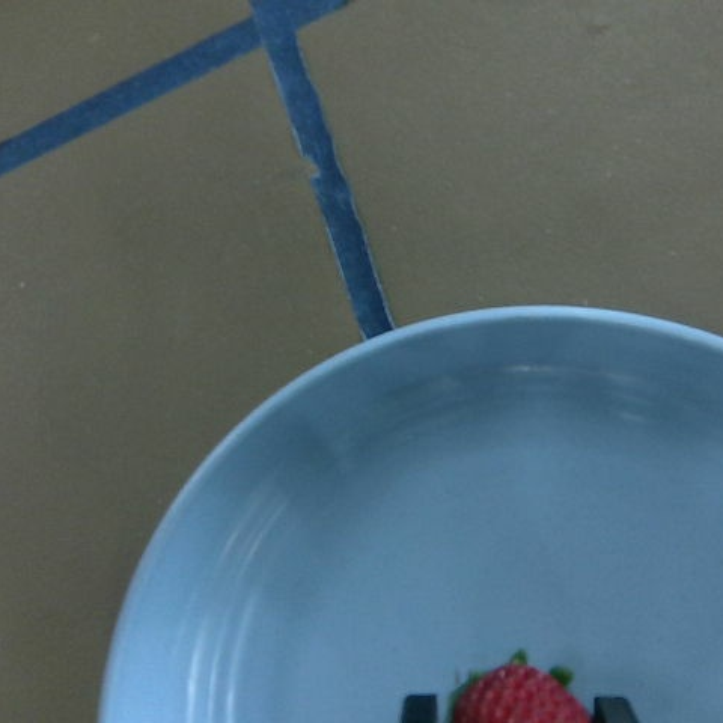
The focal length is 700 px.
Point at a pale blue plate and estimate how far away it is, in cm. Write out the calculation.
Position in the image: (624, 496)
Edges: (518, 309), (518, 646)
Size in pixels = 646 - 309 = 337 px
Real size: about 8.0 cm
Distance = focal length * real size / size in pixels = 700 * 8.0 / 337 = 16.6 cm
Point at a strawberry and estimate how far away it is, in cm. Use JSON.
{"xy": [512, 693], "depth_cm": 14.8}
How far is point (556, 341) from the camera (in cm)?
15.2
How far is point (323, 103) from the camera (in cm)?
19.1
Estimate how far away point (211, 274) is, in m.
0.194
